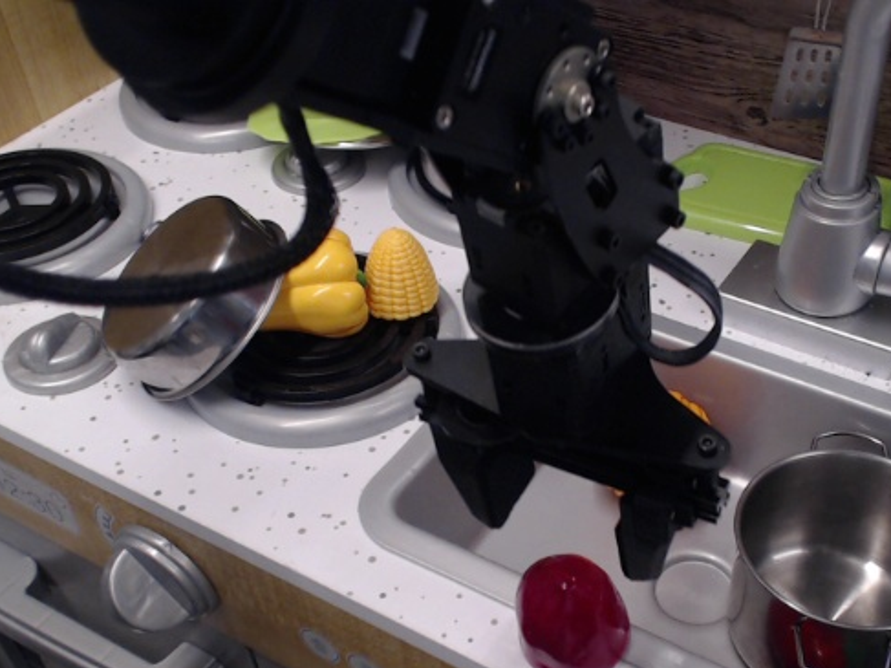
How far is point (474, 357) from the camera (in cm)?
33.0
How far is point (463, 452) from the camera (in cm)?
33.6
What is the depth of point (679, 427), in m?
0.307
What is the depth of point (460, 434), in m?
0.334
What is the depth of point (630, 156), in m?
0.244
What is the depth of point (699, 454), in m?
0.301
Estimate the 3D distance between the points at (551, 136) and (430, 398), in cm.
14.0
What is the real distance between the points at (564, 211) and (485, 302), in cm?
5.2
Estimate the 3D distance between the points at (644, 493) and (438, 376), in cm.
7.0
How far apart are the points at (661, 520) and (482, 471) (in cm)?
6.5
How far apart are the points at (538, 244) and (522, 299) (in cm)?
2.2
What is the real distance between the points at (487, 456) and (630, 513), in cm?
5.5
